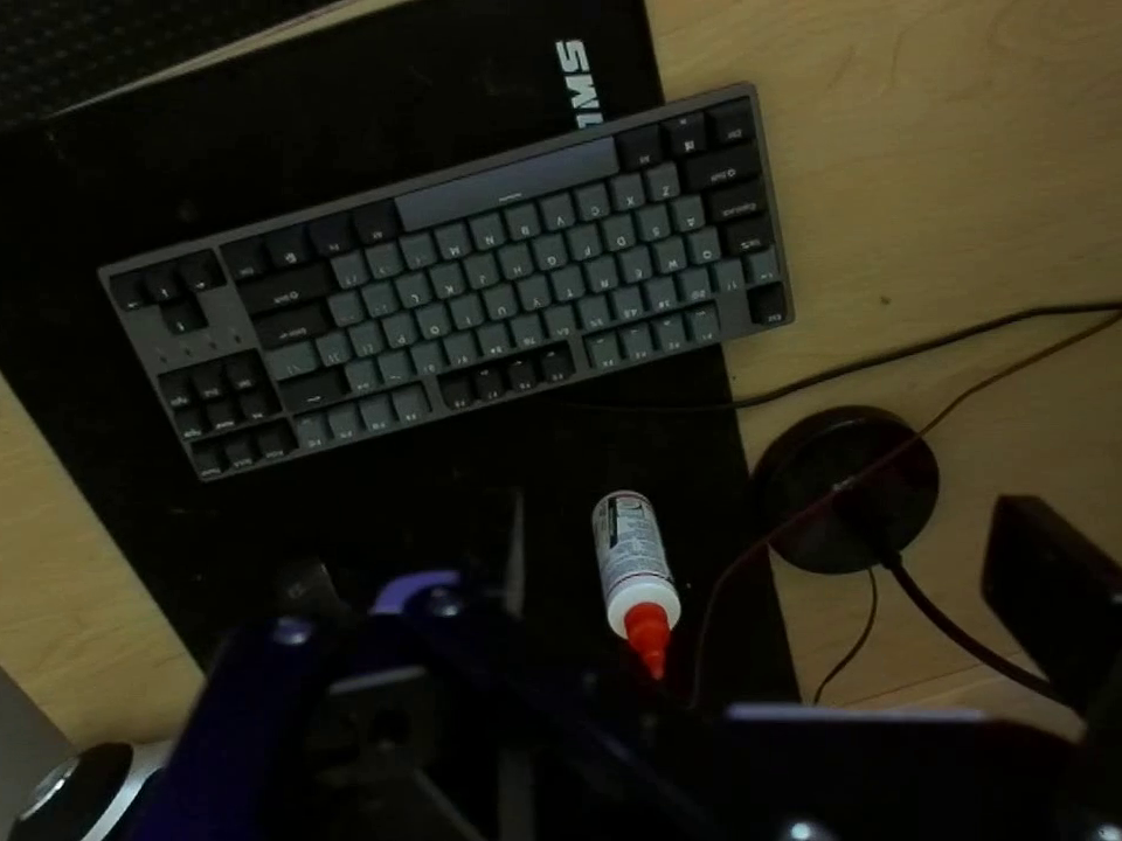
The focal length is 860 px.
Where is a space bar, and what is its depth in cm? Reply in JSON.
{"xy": [577, 165], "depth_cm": 44.7}
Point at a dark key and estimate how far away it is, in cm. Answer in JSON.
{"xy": [317, 389], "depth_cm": 48.4}
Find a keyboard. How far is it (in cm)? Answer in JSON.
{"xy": [551, 264], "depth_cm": 46.5}
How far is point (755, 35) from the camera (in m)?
0.450
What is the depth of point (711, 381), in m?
0.542
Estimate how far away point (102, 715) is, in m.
0.629
